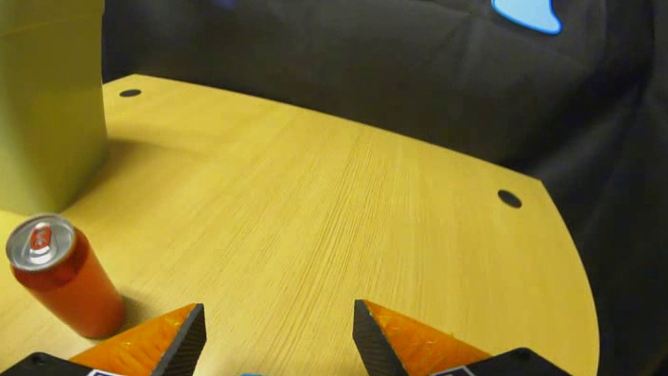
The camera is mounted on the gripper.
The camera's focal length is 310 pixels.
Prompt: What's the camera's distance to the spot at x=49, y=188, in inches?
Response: Maybe 8.5 inches.

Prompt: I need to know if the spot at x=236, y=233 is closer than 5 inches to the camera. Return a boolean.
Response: false

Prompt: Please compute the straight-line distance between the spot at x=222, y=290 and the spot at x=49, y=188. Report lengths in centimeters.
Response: It comes to 23.0 centimeters.

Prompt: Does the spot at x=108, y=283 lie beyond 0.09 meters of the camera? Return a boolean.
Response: true

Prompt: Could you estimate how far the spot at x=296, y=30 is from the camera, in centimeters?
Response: 52.8 centimeters from the camera.

